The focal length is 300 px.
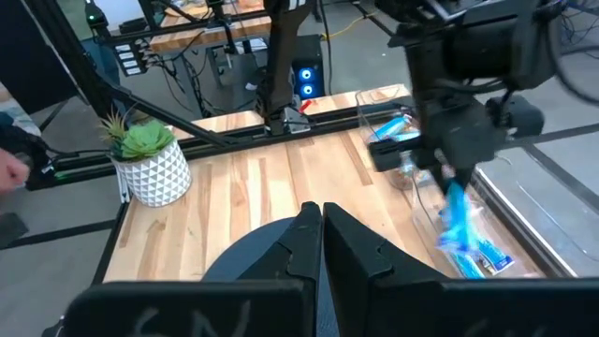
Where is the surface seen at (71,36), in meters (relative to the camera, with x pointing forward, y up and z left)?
(0.557, 0.240, 0.419)

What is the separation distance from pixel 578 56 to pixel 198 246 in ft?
11.494

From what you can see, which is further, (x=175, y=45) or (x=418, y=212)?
(x=175, y=45)

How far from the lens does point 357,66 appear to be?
9.732 feet

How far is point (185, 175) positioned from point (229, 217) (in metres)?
0.153

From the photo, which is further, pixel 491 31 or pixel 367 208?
pixel 367 208

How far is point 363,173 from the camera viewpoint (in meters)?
0.669

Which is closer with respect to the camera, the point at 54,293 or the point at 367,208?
the point at 367,208

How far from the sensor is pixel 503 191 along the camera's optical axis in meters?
0.584

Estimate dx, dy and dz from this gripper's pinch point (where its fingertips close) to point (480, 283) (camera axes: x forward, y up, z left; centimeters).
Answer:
(-7.3, 0.5, -1.1)

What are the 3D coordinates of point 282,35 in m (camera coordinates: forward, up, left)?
(0.543, 0.233, 0.028)

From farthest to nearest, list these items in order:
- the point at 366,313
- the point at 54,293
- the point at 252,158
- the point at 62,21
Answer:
the point at 54,293
the point at 252,158
the point at 62,21
the point at 366,313

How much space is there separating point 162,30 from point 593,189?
7.971ft

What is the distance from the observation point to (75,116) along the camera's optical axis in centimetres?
286.4

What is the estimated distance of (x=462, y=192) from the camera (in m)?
0.378

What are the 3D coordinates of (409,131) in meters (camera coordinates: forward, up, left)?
(0.720, 0.081, -0.264)

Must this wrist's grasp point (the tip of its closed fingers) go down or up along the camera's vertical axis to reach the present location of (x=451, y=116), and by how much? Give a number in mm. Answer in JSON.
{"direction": "up", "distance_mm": 69}

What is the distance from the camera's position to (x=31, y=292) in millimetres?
1494

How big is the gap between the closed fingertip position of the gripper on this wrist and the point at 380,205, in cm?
51.6

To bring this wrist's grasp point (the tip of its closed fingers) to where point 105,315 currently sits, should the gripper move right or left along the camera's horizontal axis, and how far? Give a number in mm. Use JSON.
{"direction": "left", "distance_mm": 32}

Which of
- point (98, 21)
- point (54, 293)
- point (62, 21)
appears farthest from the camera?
point (98, 21)

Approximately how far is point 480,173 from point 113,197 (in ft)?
6.799

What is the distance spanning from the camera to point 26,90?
9.089 feet

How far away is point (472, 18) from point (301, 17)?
12.83 inches

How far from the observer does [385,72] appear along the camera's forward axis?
110.92 inches

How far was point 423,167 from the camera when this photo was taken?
36.2 centimetres

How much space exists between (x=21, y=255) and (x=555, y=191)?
9.613 ft
